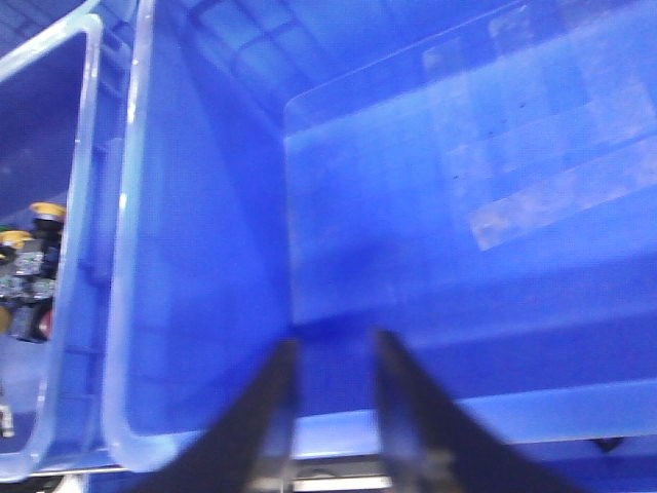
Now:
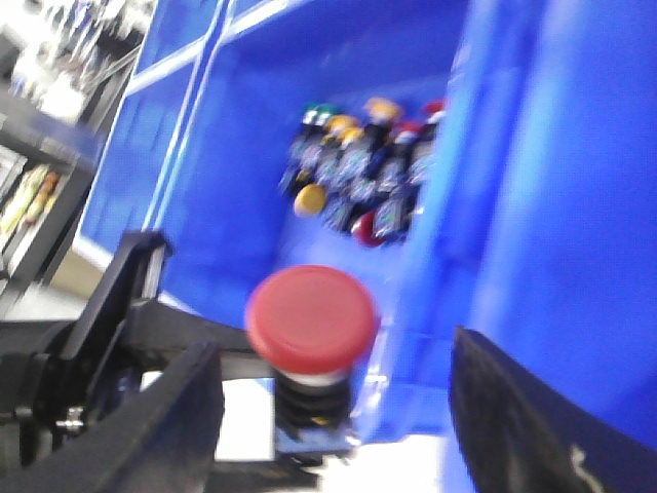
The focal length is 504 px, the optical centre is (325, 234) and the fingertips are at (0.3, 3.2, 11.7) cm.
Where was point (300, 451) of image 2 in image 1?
out of view
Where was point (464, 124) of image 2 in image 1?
[88, 177]
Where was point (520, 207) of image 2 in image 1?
[129, 209]
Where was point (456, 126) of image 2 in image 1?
[82, 179]
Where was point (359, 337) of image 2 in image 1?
out of view
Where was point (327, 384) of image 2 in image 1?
out of view
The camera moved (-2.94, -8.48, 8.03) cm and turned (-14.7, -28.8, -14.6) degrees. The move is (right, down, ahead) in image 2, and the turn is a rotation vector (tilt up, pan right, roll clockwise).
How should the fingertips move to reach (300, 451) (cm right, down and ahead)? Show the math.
Same point in image 1: out of view, so can't triangulate
Depth by eye ~ 17.7 cm
Right of the camera = (x - centre x) * depth / focal length = (300 - 325) * 17.7 / 504 = -0.9 cm
Down from the camera = (y - centre y) * depth / focal length = (451 - 234) * 17.7 / 504 = 7.6 cm
From the fingertips = (right, down, depth) - fingertips = (-0.9, 7.6, 17.7) - (0.3, 3.2, 11.7) = (-1.2, 4.4, 6.0) cm
If I closed now, would that point be between the fingertips? no
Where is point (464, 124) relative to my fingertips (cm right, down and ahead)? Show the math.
Same point in image 1: (88, 177)
Lens distortion: small
Corrected for the turn = (88, 177) rotated by (14.7, 28.8, 14.6) degrees = (387, 23)
Disparity in y = 23 - 124 = -101 px
Pixels from centre = 23 - 234 = -211 px
Depth = (focal length * move down - pixels from centre * move ahead) / disparity = (504 * (-8.48) - (-211) * 8.03) / (-101) = (-4273.92 - (-1694.33)) / (-101) = -2579.59 / (-101) = 25.5 cm
Right of the camera = (x - centre x) * depth / focal length = (464 - 325) * 25.5 / 504 = 7.0 cm
Down from the camera = (y - centre y) * depth / focal length = (124 - 234) * 25.5 / 504 = -5.6 cm
From the fingertips = (right, down, depth) - fingertips = (7.0, -5.6, 25.5) - (0.3, 3.2, 11.7) = (6.7, -8.8, 13.8) cm
If I closed now, would that point be between the fingertips? no
